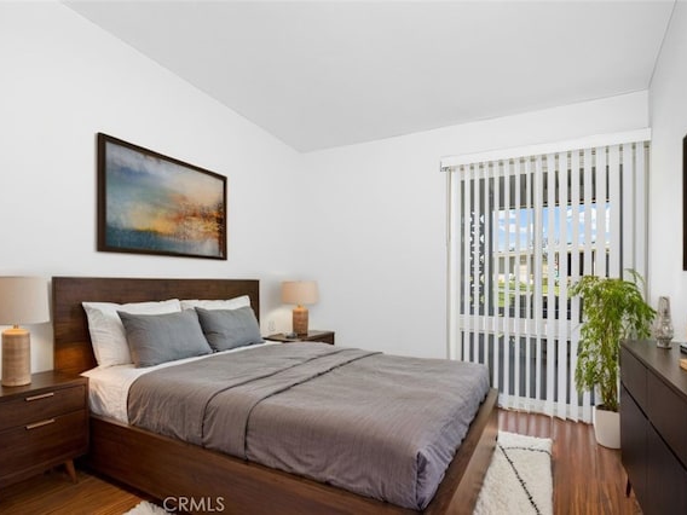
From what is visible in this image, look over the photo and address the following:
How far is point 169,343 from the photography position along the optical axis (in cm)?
271

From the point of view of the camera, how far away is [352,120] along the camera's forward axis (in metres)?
4.20

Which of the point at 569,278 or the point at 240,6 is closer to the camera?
the point at 240,6

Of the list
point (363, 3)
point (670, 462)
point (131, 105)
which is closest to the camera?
point (670, 462)

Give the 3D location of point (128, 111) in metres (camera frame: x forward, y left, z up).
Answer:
(3.06, 1.63, 1.10)

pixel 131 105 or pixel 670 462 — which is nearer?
pixel 670 462

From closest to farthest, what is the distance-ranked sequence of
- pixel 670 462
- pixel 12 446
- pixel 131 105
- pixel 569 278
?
1. pixel 670 462
2. pixel 12 446
3. pixel 131 105
4. pixel 569 278

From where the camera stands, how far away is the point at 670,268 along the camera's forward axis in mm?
2735

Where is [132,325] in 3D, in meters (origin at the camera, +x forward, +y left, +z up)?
(2.63, 1.38, -0.45)

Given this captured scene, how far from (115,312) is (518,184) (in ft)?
11.7

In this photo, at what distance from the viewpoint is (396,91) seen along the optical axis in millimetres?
3581

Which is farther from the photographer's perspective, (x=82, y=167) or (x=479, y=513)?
(x=82, y=167)

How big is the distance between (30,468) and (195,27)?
2805 mm

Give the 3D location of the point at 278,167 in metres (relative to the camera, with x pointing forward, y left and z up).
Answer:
(4.80, 0.77, 1.06)

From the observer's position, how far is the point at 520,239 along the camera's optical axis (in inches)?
153

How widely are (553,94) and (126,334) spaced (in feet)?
12.8

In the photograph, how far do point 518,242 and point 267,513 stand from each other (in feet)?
10.4

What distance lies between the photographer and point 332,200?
4.96 metres

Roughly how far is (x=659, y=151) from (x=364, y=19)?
2.37 metres

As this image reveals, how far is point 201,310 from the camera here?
127 inches

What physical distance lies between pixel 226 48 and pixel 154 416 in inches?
99.3

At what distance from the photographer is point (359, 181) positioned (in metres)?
4.80

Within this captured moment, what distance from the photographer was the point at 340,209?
4903mm
